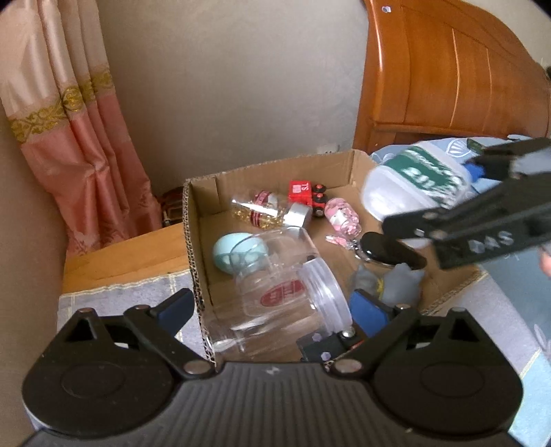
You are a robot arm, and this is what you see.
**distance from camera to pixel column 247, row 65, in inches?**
24.7in

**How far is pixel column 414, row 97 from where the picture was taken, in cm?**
61.3cm

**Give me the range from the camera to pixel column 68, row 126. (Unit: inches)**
12.6in

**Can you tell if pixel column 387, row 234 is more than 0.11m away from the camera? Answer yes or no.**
yes

